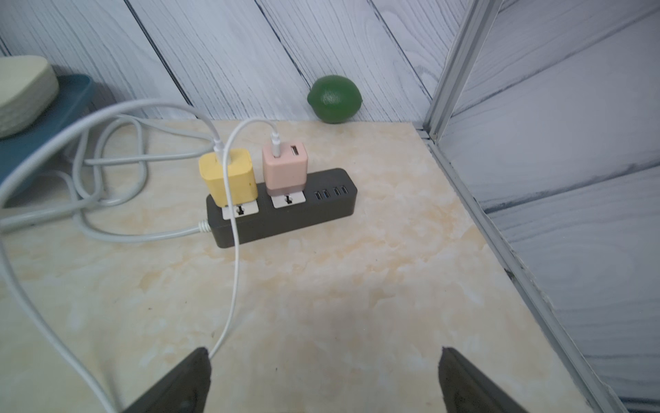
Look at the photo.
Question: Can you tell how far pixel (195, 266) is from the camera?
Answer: Approx. 213 mm

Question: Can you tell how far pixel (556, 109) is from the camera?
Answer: Approx. 246 mm

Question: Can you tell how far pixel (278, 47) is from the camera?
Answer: Approx. 330 mm

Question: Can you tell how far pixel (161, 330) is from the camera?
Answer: Approx. 180 mm

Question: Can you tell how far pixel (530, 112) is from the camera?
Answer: Approx. 269 mm

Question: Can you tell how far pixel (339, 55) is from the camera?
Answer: Approx. 341 mm

